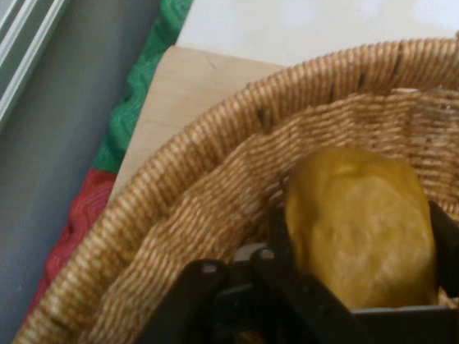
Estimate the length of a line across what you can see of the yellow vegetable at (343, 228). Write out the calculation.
Real span ≈ 4.7 cm
Edge pixels: (288, 232), (430, 222)
Apparent span = √((430 − 288)² + (232 − 222)²) = 142 px
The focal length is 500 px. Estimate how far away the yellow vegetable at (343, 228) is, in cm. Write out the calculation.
Depth = focal length × real span ÷ apparent span = 500 × 4.7 ÷ 142 = 16.5 cm
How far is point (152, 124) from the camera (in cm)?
25.7
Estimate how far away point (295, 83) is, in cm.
18.0
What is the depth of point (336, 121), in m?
0.21
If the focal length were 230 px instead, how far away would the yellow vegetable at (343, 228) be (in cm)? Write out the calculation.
Depth = focal length × real span ÷ apparent span = 230 × 4.7 ÷ 142 = 7.6 cm
